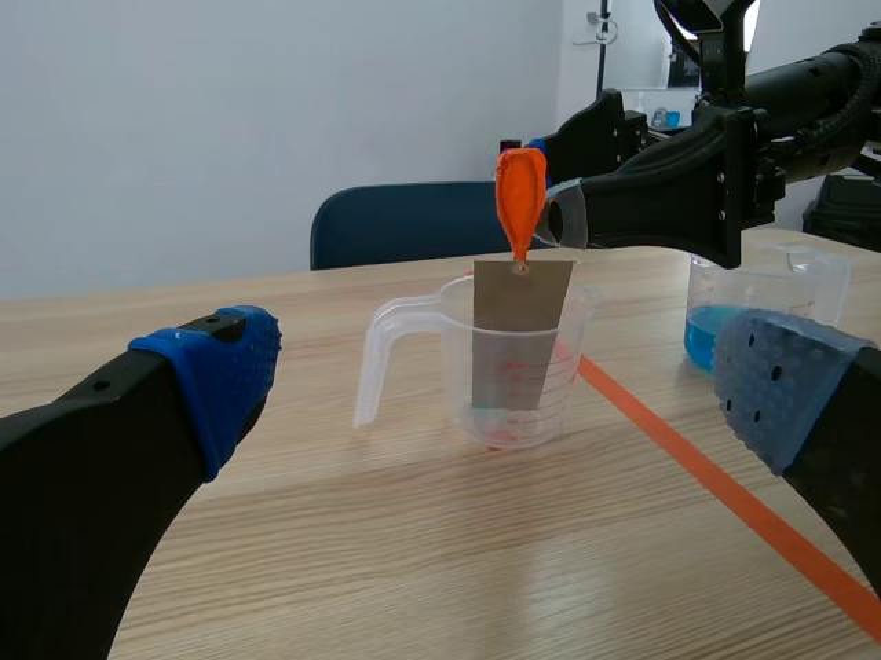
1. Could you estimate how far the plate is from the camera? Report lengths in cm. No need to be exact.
29 centimetres
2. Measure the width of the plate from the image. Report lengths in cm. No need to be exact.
4 centimetres
